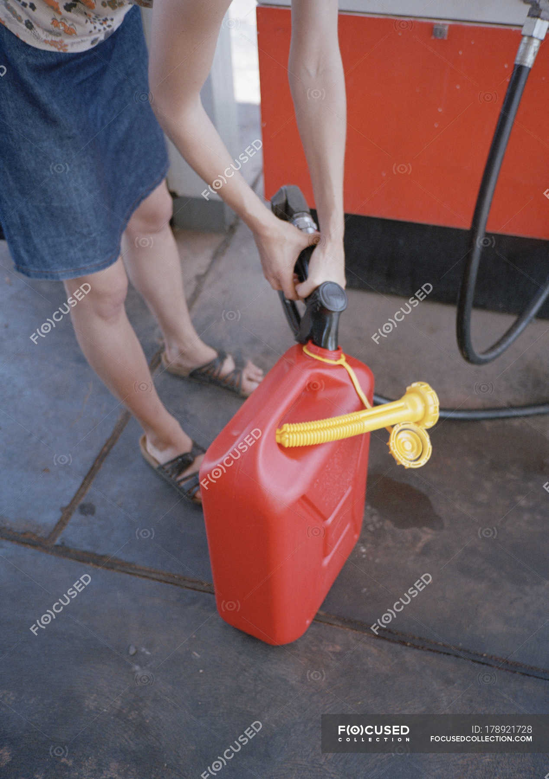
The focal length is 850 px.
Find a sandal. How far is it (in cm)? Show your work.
Location: (212, 372)
Edges: (162, 365), (242, 377)
Size in pixels = sqrt((242 - 162)**2 + (377 - 365)**2) = 81 px
Physical size ~ 16.7 cm
Distance = focal length * physical size / size in pixels = 850 * 16.7 / 81 = 175.2 cm
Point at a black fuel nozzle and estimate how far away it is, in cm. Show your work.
Location: (324, 294)
Edges: (288, 185), (325, 348)
Size in pixels = sqrt((325 - 288)**2 + (348 - 185)**2) = 167 px
Physical size ~ 23.0 cm
Distance = focal length * physical size / size in pixels = 850 * 23.0 / 167 = 117.1 cm
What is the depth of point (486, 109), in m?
1.49
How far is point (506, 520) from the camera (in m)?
1.53
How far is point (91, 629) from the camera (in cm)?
140.3
